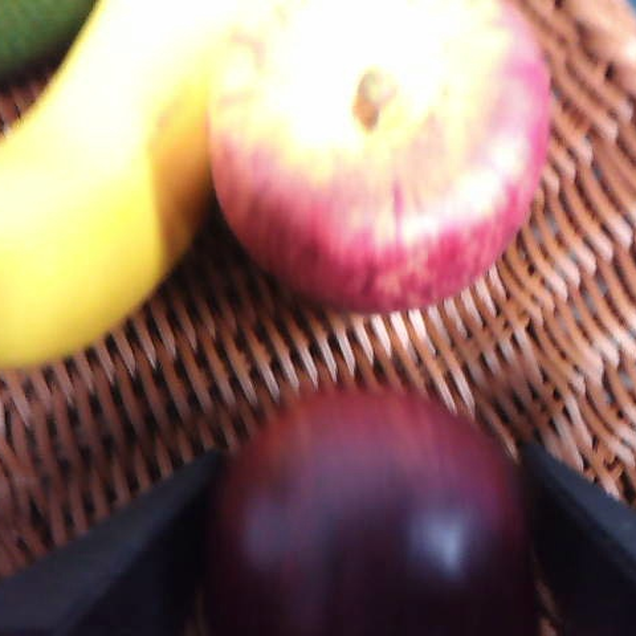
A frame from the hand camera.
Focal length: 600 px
I need the distance between the fingertips and the plum. [cm]

3.9 centimetres

I need the distance between the fingertips and the banana. [cm]

7.2 centimetres

I need the distance between the fingertips and the wicker basket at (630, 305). [cm]

6.7 centimetres

I need the distance between the fingertips and the red apple. [cm]

6.2 centimetres

